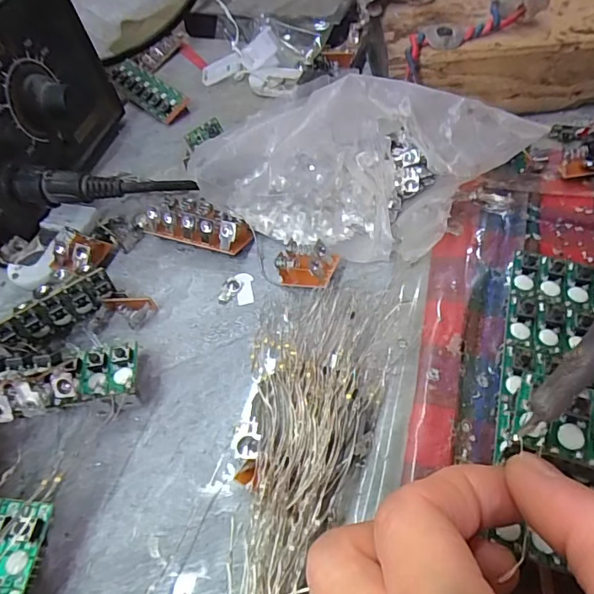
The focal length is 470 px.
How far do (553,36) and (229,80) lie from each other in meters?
0.19

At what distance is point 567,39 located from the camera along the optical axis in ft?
0.80

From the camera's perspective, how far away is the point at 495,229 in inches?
8.47

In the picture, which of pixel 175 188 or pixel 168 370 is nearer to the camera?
pixel 168 370

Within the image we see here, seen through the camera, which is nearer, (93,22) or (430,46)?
(430,46)

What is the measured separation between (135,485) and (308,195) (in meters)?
0.15

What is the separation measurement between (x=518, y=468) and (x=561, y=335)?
0.07 meters

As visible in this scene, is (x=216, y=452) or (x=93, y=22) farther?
(x=93, y=22)

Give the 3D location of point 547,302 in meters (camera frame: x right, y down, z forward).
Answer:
(0.091, 0.002, 0.173)

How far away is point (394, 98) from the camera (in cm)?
19.5

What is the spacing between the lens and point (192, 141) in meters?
0.26

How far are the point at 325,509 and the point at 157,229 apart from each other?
0.473 ft

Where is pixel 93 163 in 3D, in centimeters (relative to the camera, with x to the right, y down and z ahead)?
(-11.4, -7.4, 26.5)

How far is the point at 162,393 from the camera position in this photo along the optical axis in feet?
0.59

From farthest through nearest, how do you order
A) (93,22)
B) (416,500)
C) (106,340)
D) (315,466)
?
(93,22) > (106,340) > (315,466) > (416,500)

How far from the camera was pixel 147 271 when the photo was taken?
0.22m

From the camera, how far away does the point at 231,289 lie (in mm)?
208

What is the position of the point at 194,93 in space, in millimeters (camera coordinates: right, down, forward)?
(-67, -132, 309)

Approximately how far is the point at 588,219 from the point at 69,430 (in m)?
0.24

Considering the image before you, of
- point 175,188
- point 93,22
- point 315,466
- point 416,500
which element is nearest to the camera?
point 416,500

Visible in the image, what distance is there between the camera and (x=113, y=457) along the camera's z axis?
16.6cm

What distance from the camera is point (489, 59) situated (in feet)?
0.80

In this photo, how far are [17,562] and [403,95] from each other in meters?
0.21
